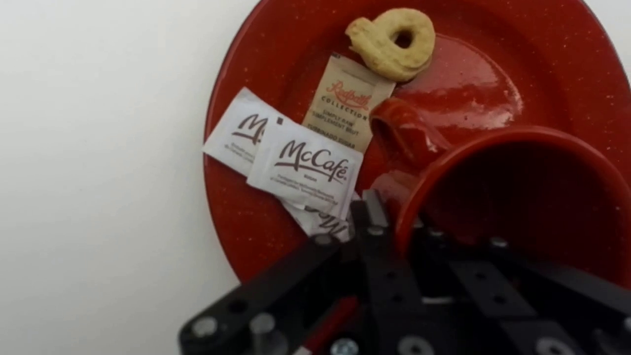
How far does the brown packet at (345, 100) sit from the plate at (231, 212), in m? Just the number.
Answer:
0.092
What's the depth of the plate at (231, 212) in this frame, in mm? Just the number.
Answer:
198
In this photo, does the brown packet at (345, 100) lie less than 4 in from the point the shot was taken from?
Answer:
No
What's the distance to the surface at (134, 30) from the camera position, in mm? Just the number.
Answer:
205
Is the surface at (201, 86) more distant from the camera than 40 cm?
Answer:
No
